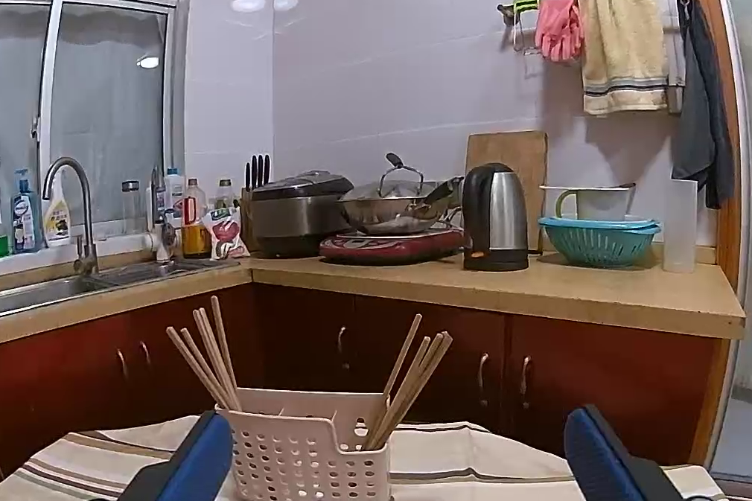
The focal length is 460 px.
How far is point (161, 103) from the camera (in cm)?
158.9
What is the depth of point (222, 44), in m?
1.597
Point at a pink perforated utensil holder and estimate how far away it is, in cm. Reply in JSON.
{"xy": [302, 464], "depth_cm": 45.0}
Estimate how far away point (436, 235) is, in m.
1.169
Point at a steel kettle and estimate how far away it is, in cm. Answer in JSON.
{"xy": [492, 192], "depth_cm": 92.7}
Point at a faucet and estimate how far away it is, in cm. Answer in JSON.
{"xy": [87, 256], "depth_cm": 116.4}
